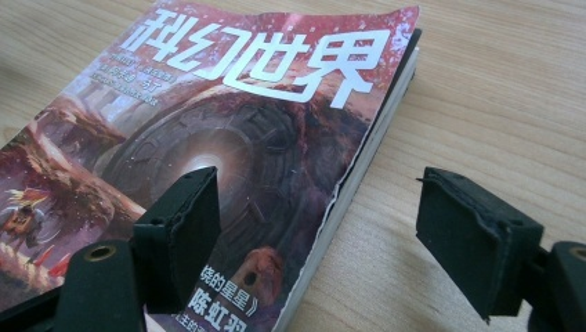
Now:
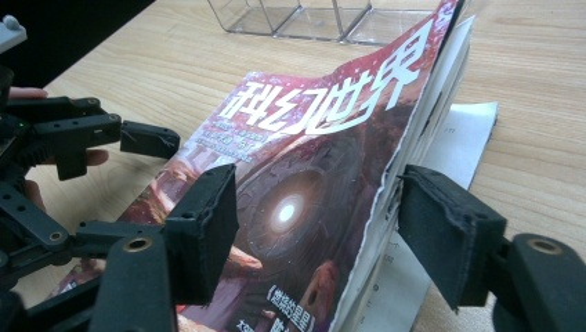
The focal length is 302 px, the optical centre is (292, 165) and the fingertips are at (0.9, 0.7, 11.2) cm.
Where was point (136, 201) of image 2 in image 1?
[8, 146]
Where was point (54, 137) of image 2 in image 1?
out of view
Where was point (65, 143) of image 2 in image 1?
out of view
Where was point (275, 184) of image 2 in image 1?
[186, 136]
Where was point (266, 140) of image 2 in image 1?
[175, 81]
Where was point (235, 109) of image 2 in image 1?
[141, 41]
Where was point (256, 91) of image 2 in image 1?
[167, 22]
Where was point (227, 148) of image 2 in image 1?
[128, 87]
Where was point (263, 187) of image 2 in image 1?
[170, 137]
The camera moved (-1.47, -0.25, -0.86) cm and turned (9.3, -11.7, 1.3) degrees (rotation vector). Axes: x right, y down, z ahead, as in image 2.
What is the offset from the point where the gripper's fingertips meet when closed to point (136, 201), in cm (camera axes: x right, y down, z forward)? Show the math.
Match in image 1: (8, 146)
Lens distortion: small
Without the rotation = (8, 146) rotated by (-9.3, 11.7, -1.3) degrees = (106, 199)
Shift in x = 106 - 136 = -30 px
Pixels from centre = 106 - 292 = -186 px
Depth = (focal length * move right - pixels from centre * move ahead) / shift = (302 * (-1.47) - (-186) * (-0.86)) / (-30) = (-443.94 - 159.96) / (-30) = -603.9 / (-30) = 20.1 cm
Right of the camera = (x - centre x) * depth / focal length = (136 - 292) * 20.1 / 302 = -10.4 cm
Down from the camera = (y - centre y) * depth / focal length = (201 - 165) * 20.1 / 302 = 2.4 cm
From the fingertips = (right, down, depth) - fingertips = (-10.4, 2.4, 20.1) - (0.9, 0.7, 11.2) = (-11.3, 1.7, 8.9) cm
Is that point where the fingertips would close? no
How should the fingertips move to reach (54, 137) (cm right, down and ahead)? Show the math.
Match in image 1: out of view, so can't triangulate
Estimated depth ~ 18.7 cm
Right of the camera ~ -14.9 cm
Down from the camera ~ -1.8 cm
From the fingertips = (right, down, depth) - fingertips = (-14.9, -1.8, 18.7) - (0.9, 0.7, 11.2) = (-15.8, -2.5, 7.5) cm
Is that point where the fingertips would close? no
